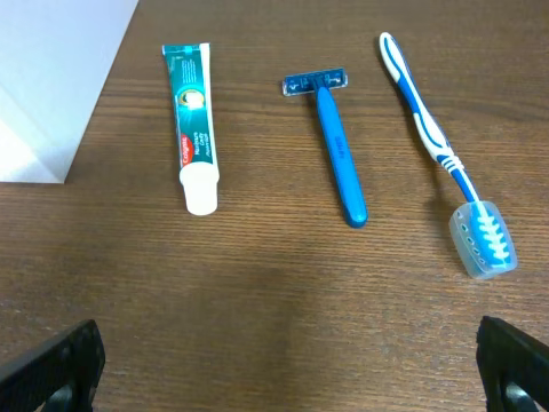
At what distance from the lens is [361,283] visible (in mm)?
188

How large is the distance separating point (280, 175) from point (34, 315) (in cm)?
15.0

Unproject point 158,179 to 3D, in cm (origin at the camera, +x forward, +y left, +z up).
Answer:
(22.8, 7.1, 1.6)

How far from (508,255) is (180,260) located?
0.162 meters

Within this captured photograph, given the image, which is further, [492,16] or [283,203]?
[492,16]

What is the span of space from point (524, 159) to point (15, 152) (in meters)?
0.290

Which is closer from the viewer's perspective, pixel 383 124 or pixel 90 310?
pixel 90 310

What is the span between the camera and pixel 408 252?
195 mm

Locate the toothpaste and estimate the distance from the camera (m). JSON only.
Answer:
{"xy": [192, 126], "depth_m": 0.220}

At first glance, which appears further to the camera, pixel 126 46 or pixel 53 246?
pixel 126 46

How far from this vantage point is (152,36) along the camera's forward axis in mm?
296

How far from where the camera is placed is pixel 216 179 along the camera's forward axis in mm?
206

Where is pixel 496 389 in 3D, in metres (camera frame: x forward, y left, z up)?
(0.085, -0.052, -0.043)

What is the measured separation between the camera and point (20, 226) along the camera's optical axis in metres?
0.217

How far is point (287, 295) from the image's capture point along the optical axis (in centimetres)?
18.8

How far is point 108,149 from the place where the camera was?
24.1 centimetres

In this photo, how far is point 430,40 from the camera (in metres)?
0.275

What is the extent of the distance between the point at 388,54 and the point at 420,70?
0.026 metres
